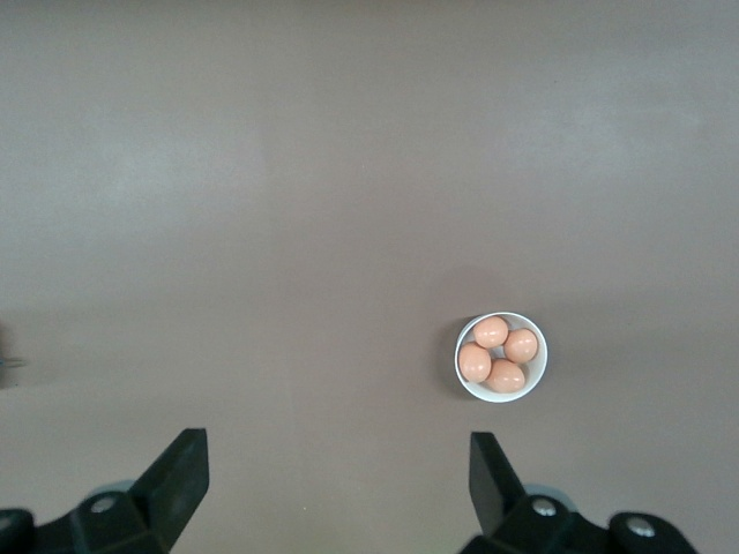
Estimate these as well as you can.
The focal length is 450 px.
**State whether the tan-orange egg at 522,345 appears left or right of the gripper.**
Right.

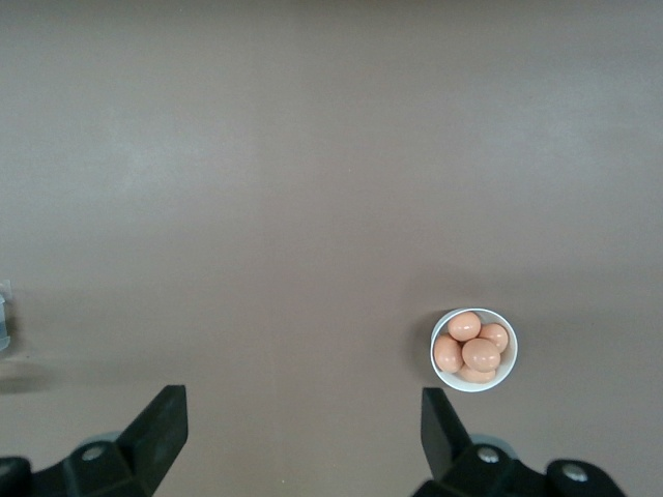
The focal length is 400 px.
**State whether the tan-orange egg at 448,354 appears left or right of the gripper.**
Right.

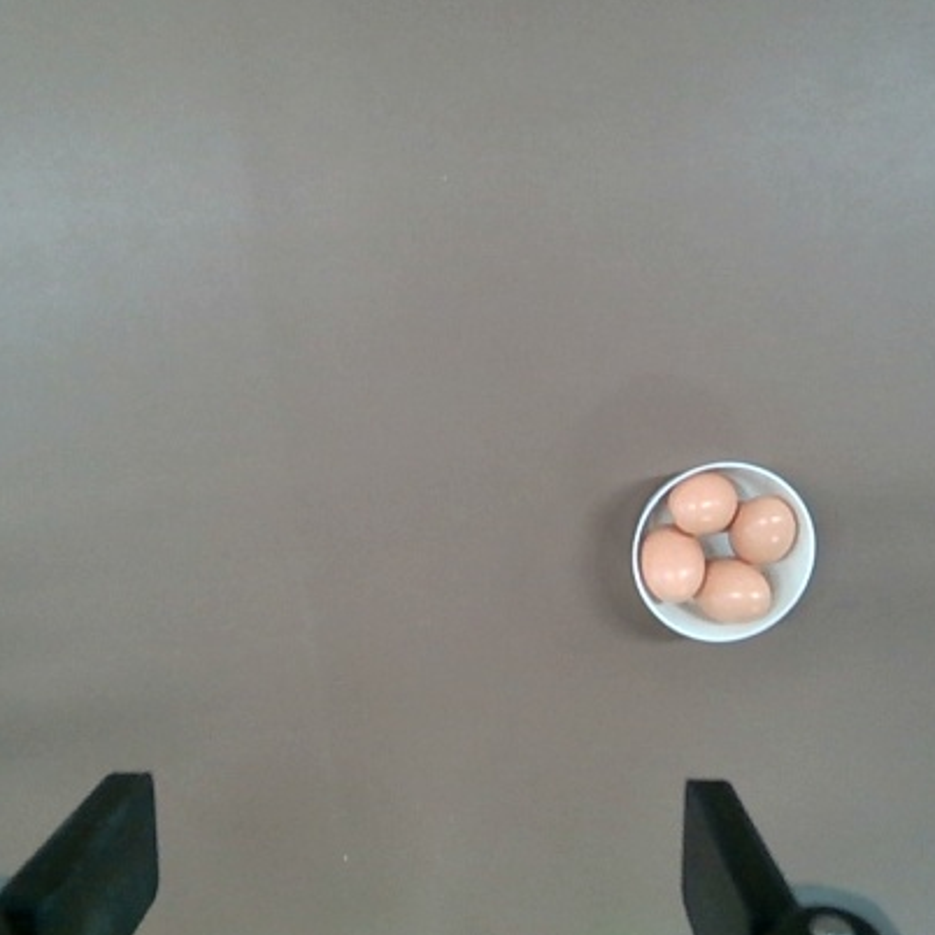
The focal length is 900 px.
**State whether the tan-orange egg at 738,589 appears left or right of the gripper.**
Right.

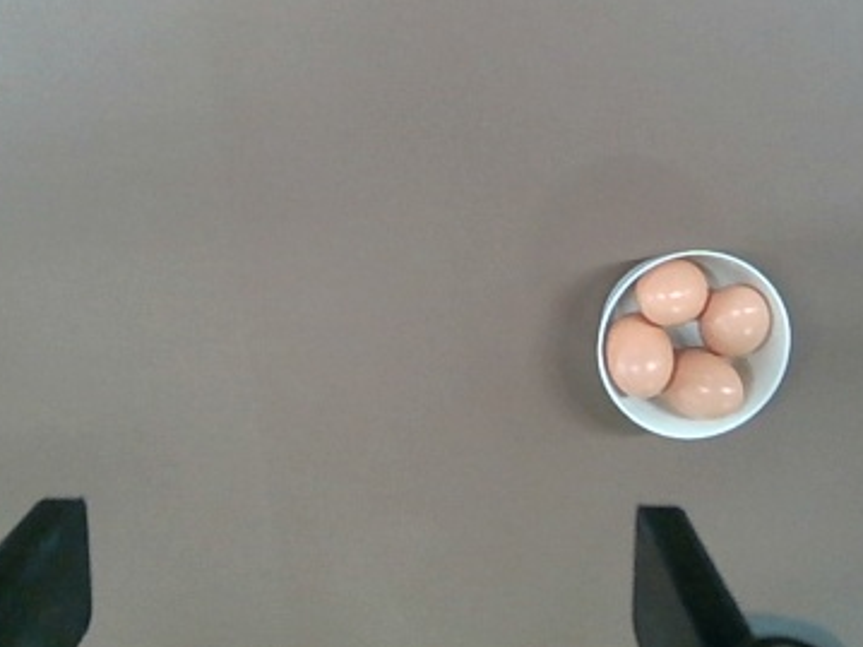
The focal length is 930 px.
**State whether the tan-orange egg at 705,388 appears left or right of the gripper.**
Right.

